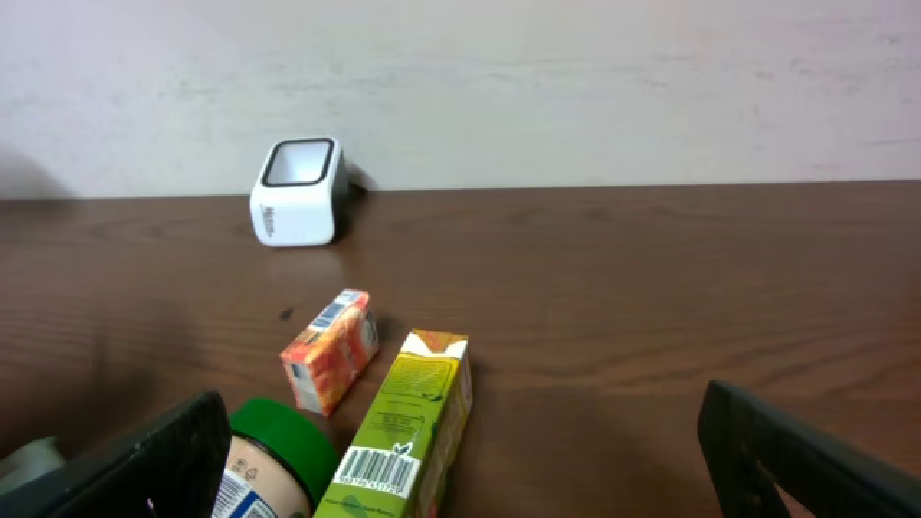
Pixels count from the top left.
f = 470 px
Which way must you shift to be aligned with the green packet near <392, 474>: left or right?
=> left
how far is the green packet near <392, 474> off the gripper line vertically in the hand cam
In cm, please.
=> down by 9.9
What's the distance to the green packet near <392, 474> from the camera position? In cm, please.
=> 20.2
